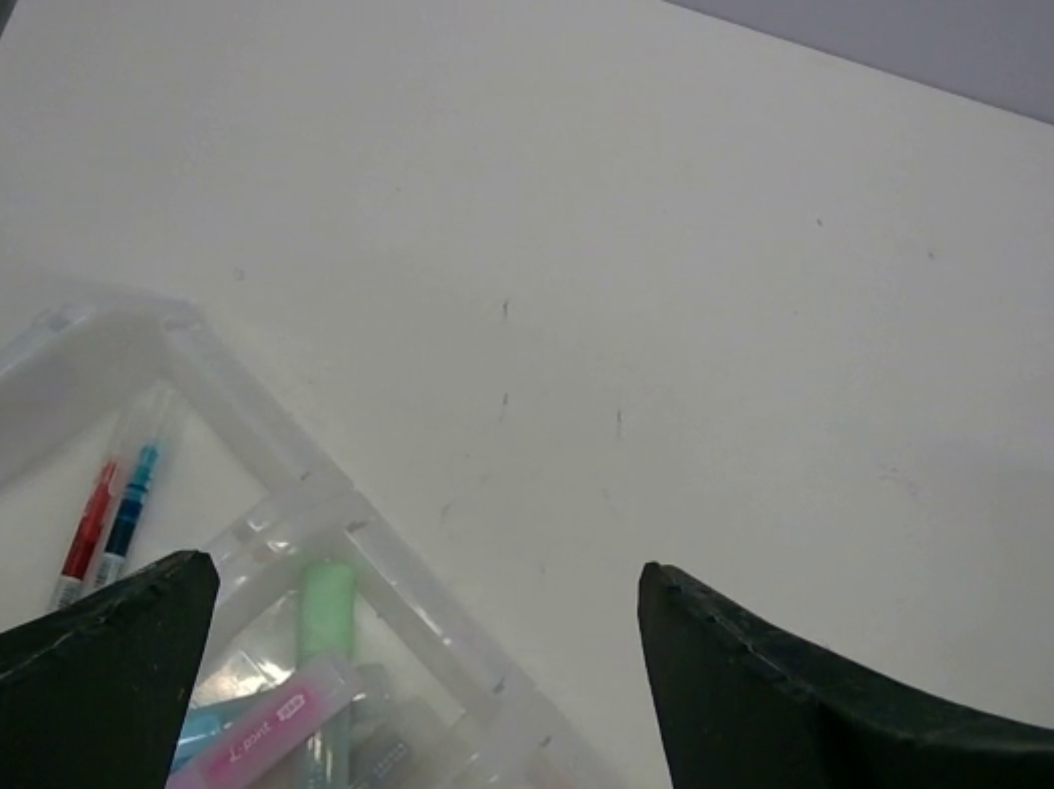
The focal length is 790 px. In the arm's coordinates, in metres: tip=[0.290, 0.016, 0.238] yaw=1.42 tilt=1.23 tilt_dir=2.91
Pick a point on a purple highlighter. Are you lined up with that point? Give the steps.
Purple highlighter: pixel (321, 689)
Spot straight below the gripper: (344, 677)
Error right in the picture ~ -0.008 m
Error up in the picture ~ -0.005 m
Picture right, in the arm's axes = (cos(yaw), sin(yaw)) = (cos(1.42), sin(1.42)) = (0.150, 0.989)
Picture up, in the arm's axes = (-sin(yaw), cos(yaw)) = (-0.989, 0.150)
Move = error right * picture right + error up * picture up = -0.008 * (0.150, 0.989) + (-0.005) * (-0.989, 0.150) = (0.004, -0.009) m
Target = tip + move = (0.290, 0.016) + (0.004, -0.009) = (0.294, 0.007) m
Length of the move = sqrt(0.004**2 + (-0.009)**2) = 0.010 m
Lined up (within 0.02 m)? 0.010 < 0.02, so yes
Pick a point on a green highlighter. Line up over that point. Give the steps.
Green highlighter: pixel (325, 615)
Spot straight below the gripper: (344, 677)
Error right in the picture ~ -0.008 m
Error up in the picture ~ 0.027 m
Picture right, in the arm's axes = (cos(yaw), sin(yaw)) = (cos(1.42), sin(1.42)) = (0.150, 0.989)
Picture up, in the arm's axes = (-sin(yaw), cos(yaw)) = (-0.989, 0.150)
Move = error right * picture right + error up * picture up = -0.008 * (0.150, 0.989) + 0.027 * (-0.989, 0.150) = (-0.028, -0.004) m
Target = tip + move = (0.290, 0.016) + (-0.028, -0.004) = (0.262, 0.012) m
Length of the move = sqrt((-0.028)**2 + (-0.004)**2) = 0.028 m
Lined up to begin with (within 0.02 m)? 0.028 >= 0.02, so no
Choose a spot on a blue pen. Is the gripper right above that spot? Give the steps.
Blue pen: pixel (161, 419)
Spot straight below the gripper: (344, 677)
Error right in the picture ~ -0.090 m
Error up in the picture ~ 0.122 m
Picture right, in the arm's axes = (cos(yaw), sin(yaw)) = (cos(1.42), sin(1.42)) = (0.150, 0.989)
Picture up, in the arm's axes = (-sin(yaw), cos(yaw)) = (-0.989, 0.150)
Move = error right * picture right + error up * picture up = -0.090 * (0.150, 0.989) + 0.122 * (-0.989, 0.150) = (-0.134, -0.071) m
Target = tip + move = (0.290, 0.016) + (-0.134, -0.071) = (0.156, -0.055) m
Length of the move = sqrt((-0.134)**2 + (-0.071)**2) = 0.152 m
Lined up (within 0.02 m)? 0.152 >= 0.02, so no
